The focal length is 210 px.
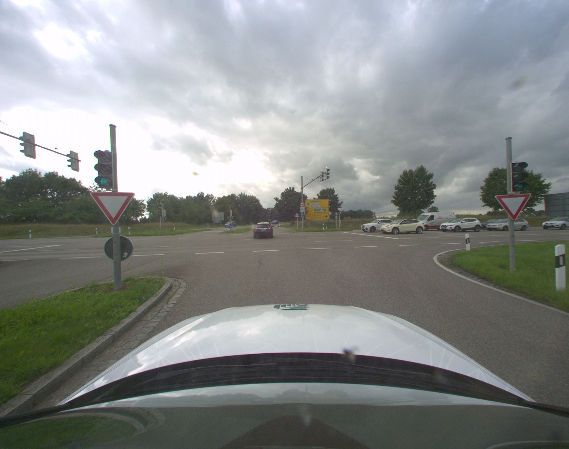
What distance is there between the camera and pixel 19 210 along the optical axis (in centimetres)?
3771

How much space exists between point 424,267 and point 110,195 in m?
9.09

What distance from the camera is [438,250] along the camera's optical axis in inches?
430

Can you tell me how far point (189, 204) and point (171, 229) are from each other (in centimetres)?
5594

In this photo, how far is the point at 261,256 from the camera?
32.0 feet

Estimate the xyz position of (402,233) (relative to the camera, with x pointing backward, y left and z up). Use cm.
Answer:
(-2176, -1166, -106)

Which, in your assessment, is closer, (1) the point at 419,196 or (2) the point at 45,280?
(2) the point at 45,280

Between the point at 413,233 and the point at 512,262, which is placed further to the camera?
the point at 413,233

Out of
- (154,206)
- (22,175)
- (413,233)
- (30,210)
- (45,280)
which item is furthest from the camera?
(22,175)

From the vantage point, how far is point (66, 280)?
6.20m

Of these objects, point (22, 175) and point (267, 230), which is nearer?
point (267, 230)

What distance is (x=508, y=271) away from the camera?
5.59 metres

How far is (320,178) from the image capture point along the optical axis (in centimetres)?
2263

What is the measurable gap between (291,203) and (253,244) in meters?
45.0

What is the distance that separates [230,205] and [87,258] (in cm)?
5811

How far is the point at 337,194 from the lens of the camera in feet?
154

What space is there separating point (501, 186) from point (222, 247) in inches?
2018

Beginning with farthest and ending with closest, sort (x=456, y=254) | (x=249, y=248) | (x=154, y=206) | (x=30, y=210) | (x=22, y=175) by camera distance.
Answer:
(x=22, y=175) > (x=30, y=210) > (x=249, y=248) > (x=456, y=254) > (x=154, y=206)

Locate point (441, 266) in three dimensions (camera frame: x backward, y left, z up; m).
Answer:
(-7.24, -5.21, -1.46)

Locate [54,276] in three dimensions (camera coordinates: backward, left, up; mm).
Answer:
(-6701, 7380, -1651)

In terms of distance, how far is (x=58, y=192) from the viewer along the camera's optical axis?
1862 inches

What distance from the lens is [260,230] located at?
732 inches

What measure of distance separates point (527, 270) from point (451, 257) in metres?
3.59
